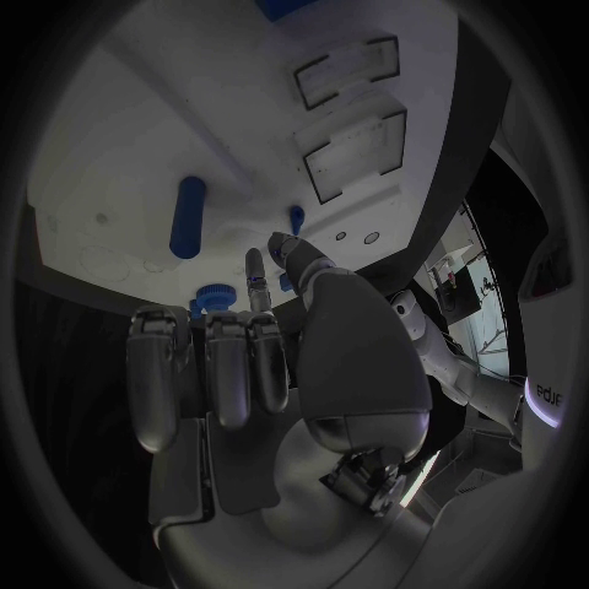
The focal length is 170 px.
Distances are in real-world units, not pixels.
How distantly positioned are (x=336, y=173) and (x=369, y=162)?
0.085 ft

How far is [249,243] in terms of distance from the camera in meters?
0.163

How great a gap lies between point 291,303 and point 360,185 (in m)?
0.268

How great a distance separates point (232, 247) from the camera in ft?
0.527

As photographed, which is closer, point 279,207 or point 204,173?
point 204,173

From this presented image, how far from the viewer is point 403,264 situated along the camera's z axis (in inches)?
13.20

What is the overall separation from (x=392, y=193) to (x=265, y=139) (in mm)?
126

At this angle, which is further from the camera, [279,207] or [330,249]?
[330,249]

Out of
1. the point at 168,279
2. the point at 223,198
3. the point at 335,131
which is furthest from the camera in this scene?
the point at 168,279

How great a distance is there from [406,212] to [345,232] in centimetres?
9.2

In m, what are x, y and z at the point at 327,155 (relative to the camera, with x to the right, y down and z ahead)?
(0.027, -0.080, 0.100)

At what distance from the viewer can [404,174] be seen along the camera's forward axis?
0.392ft

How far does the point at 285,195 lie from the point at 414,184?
138mm

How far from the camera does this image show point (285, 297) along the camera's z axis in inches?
12.64

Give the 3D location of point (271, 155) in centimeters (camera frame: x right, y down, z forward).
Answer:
(-1.2, -7.3, 9.3)

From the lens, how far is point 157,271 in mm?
147

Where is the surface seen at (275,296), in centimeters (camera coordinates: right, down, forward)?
(-2.6, 0.3, 29.9)

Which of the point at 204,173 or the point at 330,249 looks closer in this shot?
the point at 204,173

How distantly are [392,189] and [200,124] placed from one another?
0.164 metres

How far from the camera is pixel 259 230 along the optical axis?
15.0 cm

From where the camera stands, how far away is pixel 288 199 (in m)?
0.129

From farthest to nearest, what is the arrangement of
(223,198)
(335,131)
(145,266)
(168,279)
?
(168,279), (145,266), (223,198), (335,131)

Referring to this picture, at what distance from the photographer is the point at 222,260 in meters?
0.174
